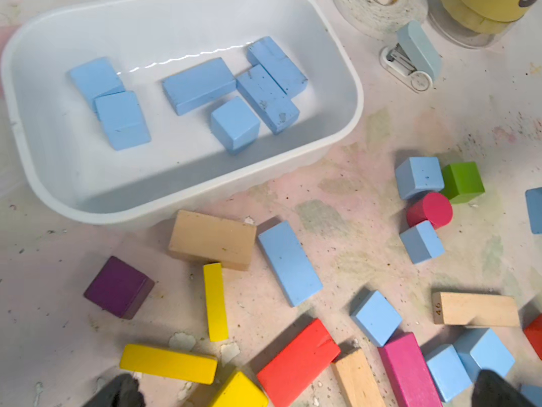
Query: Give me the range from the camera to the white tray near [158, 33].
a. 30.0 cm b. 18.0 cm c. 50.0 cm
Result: a. 30.0 cm
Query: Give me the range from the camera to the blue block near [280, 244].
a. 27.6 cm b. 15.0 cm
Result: a. 27.6 cm
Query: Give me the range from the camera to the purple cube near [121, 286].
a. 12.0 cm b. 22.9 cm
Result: b. 22.9 cm
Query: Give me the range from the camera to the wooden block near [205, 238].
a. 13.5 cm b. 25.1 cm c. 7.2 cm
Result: b. 25.1 cm
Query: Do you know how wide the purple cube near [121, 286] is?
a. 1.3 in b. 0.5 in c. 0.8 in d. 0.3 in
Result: a. 1.3 in
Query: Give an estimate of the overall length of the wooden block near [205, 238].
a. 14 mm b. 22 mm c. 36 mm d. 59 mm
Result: d. 59 mm
